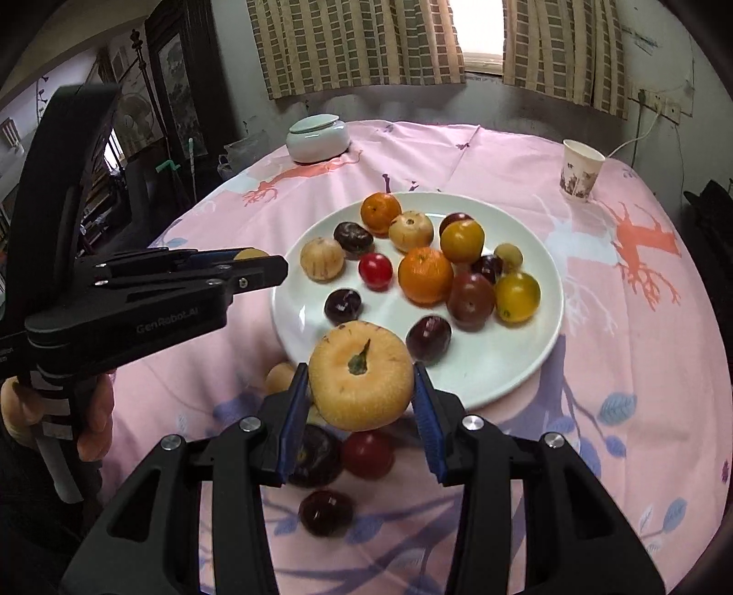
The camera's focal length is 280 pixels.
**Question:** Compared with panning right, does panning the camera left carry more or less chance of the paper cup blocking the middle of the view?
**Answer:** Less.

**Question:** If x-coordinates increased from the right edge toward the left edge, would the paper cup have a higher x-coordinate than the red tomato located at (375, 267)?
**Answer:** No.

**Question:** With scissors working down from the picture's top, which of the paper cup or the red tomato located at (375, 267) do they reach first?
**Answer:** The paper cup.

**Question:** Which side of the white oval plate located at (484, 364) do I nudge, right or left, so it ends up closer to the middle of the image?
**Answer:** Right.

